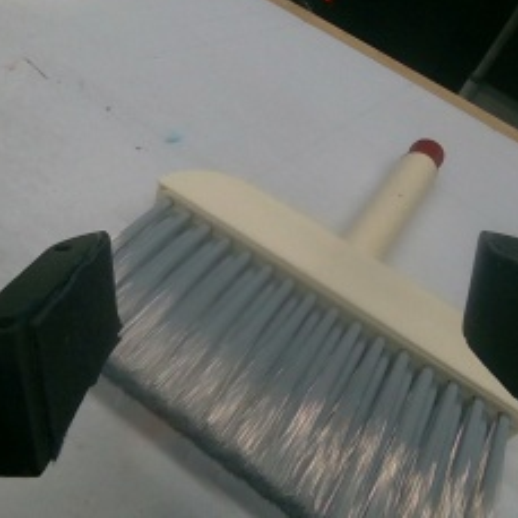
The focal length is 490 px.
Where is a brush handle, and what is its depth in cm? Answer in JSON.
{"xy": [372, 236], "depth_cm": 22.8}
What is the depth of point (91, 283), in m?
0.086
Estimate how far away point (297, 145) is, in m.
0.293
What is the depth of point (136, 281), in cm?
16.9
